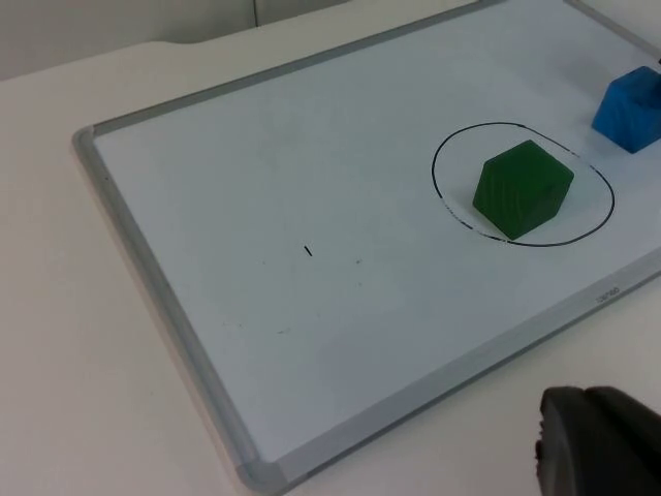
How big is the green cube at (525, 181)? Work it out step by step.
Physical span ≈ 6.8 cm
Edge pixels: (490, 221), (550, 155)
Span in the image = √((550 - 490)² + (221 - 155)²) = 89 px
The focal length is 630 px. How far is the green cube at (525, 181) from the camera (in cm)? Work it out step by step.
Depth = focal length · physical span / span in the image = 630 · 6.8 / 89 = 48.1 cm
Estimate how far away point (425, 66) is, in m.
0.671
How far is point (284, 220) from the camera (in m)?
0.525
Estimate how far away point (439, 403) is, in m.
0.420
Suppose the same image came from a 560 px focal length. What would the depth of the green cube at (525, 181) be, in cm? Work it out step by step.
Depth = focal length · physical span / span in the image = 560 · 6.8 / 89 = 42.8 cm
